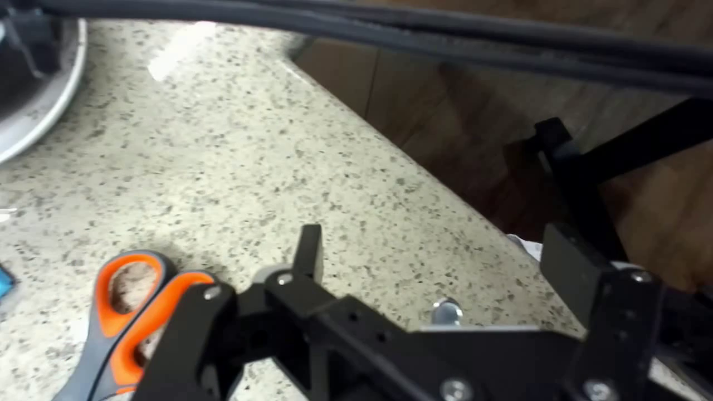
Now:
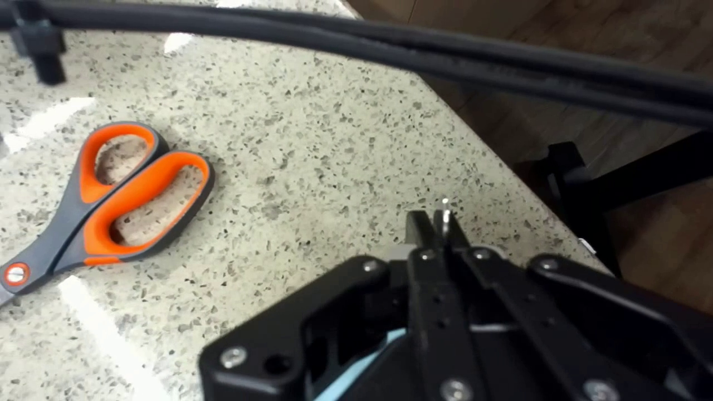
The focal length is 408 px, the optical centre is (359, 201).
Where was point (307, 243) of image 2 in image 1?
hidden
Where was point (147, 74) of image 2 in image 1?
[141, 194]
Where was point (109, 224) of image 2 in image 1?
[133, 351]
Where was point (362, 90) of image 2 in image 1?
[346, 175]
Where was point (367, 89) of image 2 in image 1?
[351, 173]
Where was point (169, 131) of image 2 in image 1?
[172, 247]
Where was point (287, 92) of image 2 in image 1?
[276, 189]
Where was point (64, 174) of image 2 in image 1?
[82, 306]
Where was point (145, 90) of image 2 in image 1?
[141, 210]
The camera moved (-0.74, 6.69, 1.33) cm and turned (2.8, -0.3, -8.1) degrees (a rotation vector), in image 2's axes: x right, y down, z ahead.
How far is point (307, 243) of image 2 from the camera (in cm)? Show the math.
In image 1: hidden, so can't triangulate
Estimated depth ≈ 23.7 cm
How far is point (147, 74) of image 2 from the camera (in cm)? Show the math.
In image 1: (141, 194)
Lens distortion: small
With the camera's turn undone = (141, 194) rotated by (-2.8, 0.3, 8.1) degrees = (146, 183)
Parallax in y = 183 - 74 = 109 px
Pixels from centre = 183 - 201 = -18 px
Depth = (focal length · move down - pixels from centre · move ahead) / parallax = (408 · 6.69 - (-18) · 1.33) / 109 = (2729.52 - (-23.94)) / 109 = 2753.46 / 109 = 25.3 cm
